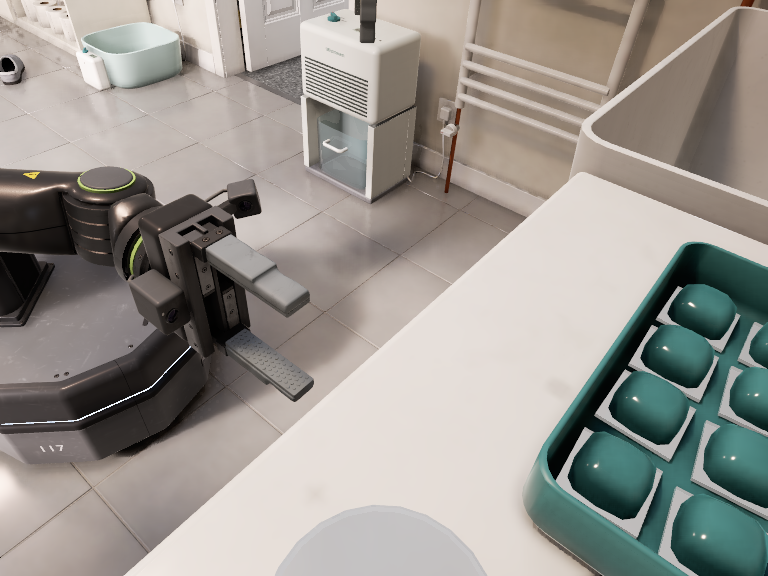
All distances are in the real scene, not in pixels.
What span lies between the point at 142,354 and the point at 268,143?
1.312 m

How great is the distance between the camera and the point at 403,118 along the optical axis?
5.826 ft

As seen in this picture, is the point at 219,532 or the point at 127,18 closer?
the point at 219,532

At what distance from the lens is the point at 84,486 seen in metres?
1.099

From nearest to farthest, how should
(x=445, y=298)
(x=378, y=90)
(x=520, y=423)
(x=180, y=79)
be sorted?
(x=520, y=423)
(x=445, y=298)
(x=378, y=90)
(x=180, y=79)

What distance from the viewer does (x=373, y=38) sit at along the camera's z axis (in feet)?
2.465

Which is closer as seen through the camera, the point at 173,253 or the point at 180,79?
the point at 173,253

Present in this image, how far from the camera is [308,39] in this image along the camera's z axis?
5.455 ft

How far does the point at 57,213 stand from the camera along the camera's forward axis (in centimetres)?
43.0

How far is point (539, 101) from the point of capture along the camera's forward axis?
1.640 m

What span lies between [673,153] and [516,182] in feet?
3.204

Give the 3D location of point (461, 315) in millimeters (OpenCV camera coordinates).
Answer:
(44, 16, 312)

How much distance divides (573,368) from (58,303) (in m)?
1.114

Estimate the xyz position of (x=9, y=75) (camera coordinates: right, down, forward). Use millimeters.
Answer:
(-1621, -920, 2366)

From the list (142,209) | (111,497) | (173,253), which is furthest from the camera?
(111,497)

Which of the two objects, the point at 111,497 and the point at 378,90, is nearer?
the point at 111,497

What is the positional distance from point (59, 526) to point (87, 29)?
2321mm

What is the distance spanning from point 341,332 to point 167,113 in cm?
143.2

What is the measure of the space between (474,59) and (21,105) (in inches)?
73.60

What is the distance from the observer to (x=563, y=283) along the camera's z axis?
1.106ft

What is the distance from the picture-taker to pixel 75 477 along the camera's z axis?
43.75 inches

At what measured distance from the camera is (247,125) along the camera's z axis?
2.242 m

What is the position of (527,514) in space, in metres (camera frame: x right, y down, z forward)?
(0.060, 0.095, 0.229)
